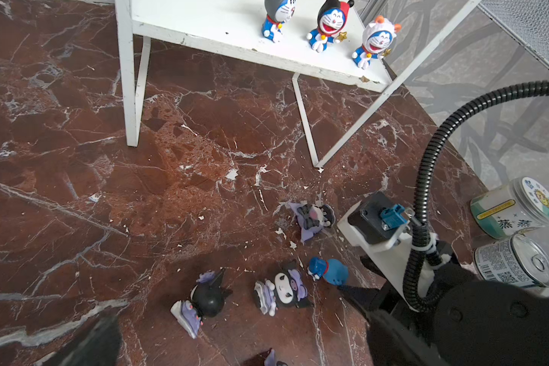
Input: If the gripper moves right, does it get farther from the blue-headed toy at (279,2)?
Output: No
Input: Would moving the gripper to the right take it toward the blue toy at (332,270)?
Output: Yes
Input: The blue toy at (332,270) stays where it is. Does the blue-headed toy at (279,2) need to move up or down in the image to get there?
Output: Down
